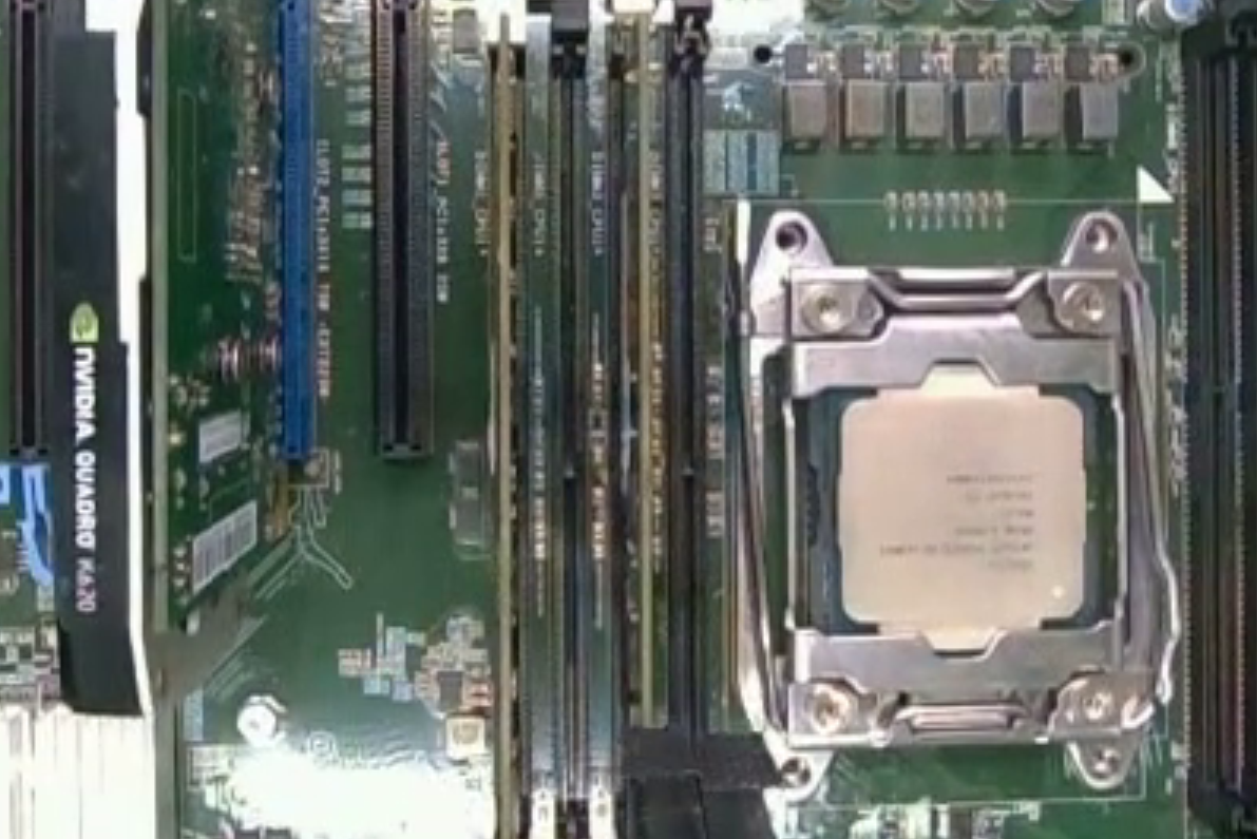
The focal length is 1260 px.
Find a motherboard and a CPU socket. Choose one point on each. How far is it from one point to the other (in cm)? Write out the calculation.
Motherboard: pixel (359, 270), depth ≈ 21.8 cm
CPU socket: pixel (951, 432), depth ≈ 21.6 cm
Difference across the image ≈ 10.6 cm
Depth difference = 21.8 − 21.6 = 0.2 cm
Total distance = √(difference across the image² + depth difference²) = √(10.6² + 0.2²) = 10.6 cm
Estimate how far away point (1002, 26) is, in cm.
22.4
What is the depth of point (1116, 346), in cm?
21.9
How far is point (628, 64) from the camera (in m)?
0.214
